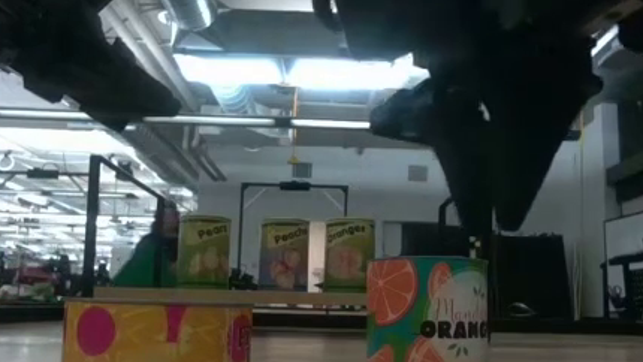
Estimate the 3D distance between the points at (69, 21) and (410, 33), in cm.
21.1
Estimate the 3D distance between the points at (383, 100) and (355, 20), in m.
0.077
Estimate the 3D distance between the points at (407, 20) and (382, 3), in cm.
1.8
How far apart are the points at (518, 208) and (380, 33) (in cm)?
10.6
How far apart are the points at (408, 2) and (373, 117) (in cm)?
10.7
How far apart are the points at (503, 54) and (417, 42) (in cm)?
6.3
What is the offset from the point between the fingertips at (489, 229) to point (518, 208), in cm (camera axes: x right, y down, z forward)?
0.9, -0.9, -1.4
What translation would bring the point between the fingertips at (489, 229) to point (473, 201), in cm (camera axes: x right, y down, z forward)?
-0.5, -1.6, 1.2
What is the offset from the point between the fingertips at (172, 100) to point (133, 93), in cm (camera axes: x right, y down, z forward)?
-2.0, 0.0, -1.4
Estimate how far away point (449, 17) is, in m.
0.236
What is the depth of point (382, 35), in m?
0.234
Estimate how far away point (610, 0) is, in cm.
19.0
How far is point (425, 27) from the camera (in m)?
0.240
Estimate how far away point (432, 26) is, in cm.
24.1
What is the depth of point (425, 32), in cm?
24.6
